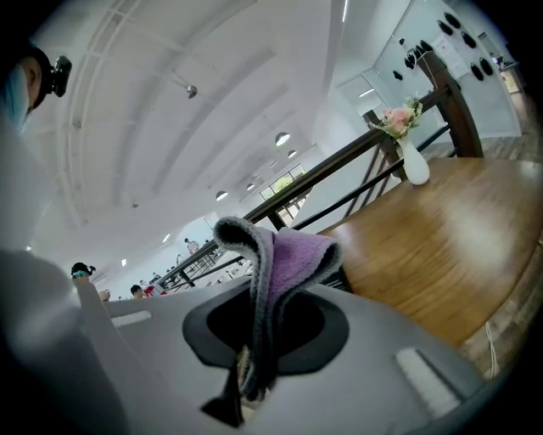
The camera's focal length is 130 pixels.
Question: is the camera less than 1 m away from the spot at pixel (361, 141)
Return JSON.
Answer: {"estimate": true}

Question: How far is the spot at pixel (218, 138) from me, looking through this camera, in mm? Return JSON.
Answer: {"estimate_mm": 3917}

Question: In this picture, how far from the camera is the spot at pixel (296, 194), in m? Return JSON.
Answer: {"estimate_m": 0.747}

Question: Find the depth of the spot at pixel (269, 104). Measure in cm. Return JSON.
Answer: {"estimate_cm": 344.4}

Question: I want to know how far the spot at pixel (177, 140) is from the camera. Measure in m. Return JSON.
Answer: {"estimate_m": 3.022}

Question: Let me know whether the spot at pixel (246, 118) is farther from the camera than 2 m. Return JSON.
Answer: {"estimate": true}

